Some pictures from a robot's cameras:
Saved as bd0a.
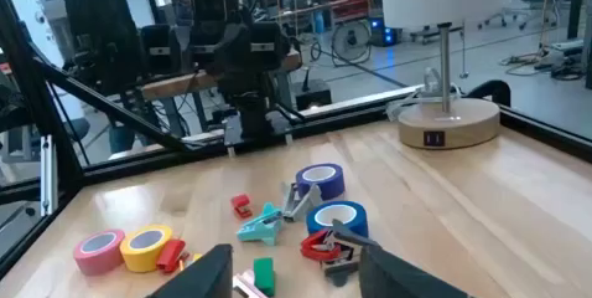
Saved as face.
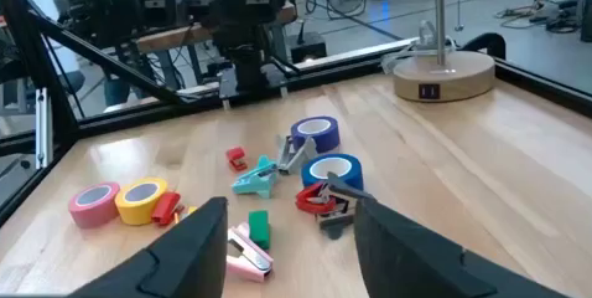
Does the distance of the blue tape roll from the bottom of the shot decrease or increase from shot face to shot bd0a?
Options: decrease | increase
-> decrease
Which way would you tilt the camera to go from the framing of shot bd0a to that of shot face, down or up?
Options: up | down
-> down
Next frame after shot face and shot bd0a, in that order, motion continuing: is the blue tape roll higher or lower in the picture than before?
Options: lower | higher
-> lower
